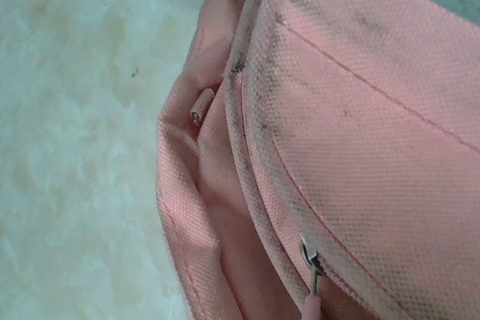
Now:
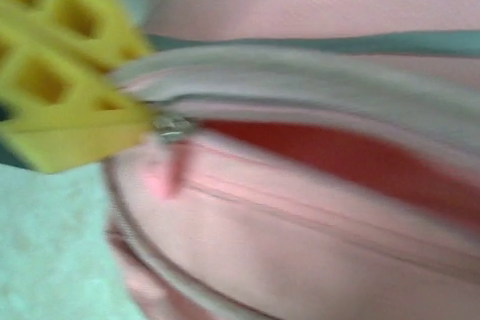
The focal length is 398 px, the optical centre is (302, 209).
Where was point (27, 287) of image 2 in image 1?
[22, 236]
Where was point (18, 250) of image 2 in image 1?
[18, 187]
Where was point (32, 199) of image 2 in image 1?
[42, 127]
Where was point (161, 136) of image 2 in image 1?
moved
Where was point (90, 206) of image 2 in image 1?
[106, 162]
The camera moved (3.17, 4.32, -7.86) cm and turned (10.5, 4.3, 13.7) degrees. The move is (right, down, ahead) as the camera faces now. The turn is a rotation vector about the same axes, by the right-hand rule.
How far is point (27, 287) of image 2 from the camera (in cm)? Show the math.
Match in image 1: (22, 236)
Lens distortion: small
Without the rotation = (22, 236) rotated by (-10.5, -4.3, -13.7) degrees = (-15, 392)
Disparity in y = 392 - 287 = 105 px
Pixels from centre = 392 - 209 = 183 px
Depth = (focal length * move down - pixels from centre * move ahead) / disparity = (398 * 4.32 - 183 * (-7.86)) / 105 = (1719.36 - (-1438.38)) / 105 = 3157.74 / 105 = 30.1 cm
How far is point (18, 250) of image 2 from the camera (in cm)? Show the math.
Match in image 1: (18, 187)
Lens distortion: small
Without the rotation = (18, 187) rotated by (-10.5, -4.3, -13.7) degrees = (-25, 338)
Disparity in y = 338 - 250 = 88 px
Pixels from centre = 338 - 209 = 129 px
Depth = (focal length * move down - pixels from centre * move ahead) / disparity = (398 * 4.32 - 129 * (-7.86)) / 88 = (1719.36 - (-1013.94)) / 88 = 2733.3 / 88 = 31.1 cm
